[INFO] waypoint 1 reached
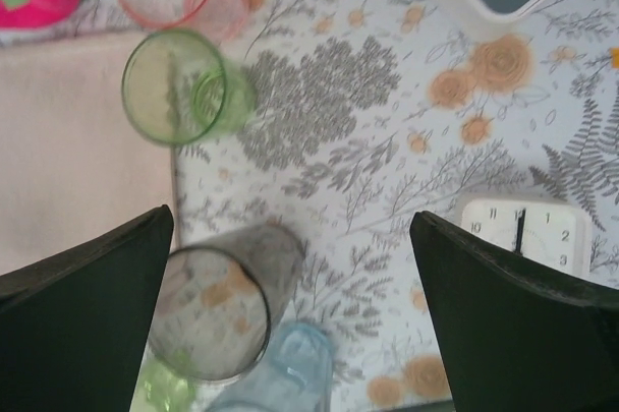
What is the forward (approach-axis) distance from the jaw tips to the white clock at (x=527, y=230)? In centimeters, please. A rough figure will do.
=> 7 cm
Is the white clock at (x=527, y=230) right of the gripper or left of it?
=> right
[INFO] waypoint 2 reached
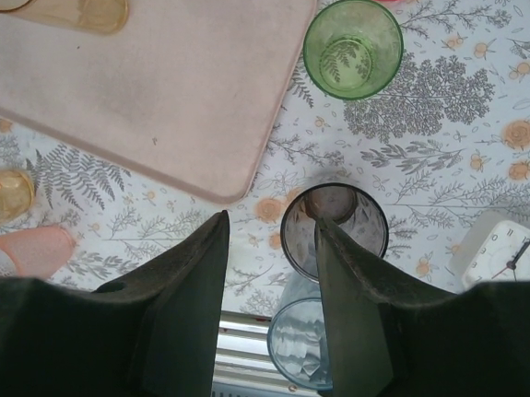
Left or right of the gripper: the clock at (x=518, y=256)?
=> right
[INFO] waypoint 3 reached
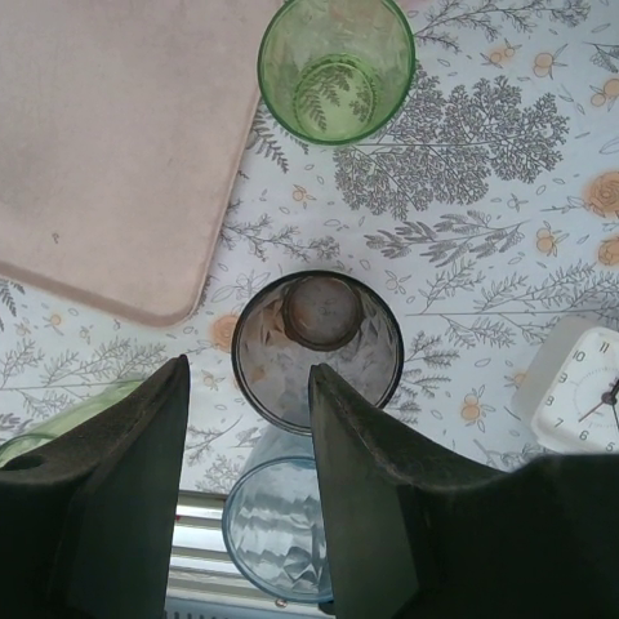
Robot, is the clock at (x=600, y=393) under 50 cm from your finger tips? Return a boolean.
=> true
